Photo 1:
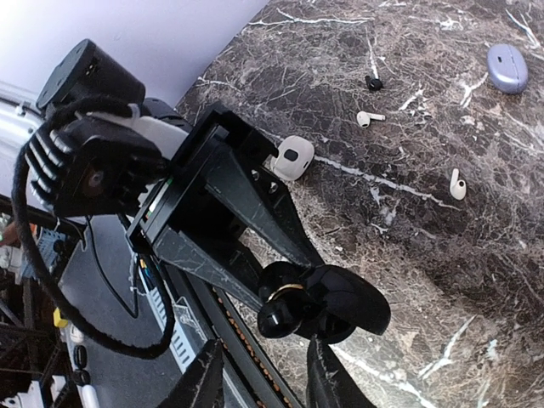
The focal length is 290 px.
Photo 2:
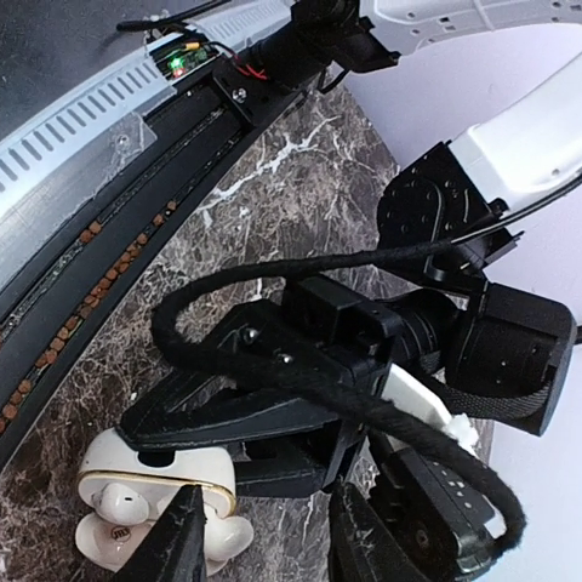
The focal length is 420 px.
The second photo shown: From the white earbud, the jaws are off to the right as seen in the photo.
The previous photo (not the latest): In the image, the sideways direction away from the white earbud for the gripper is left.
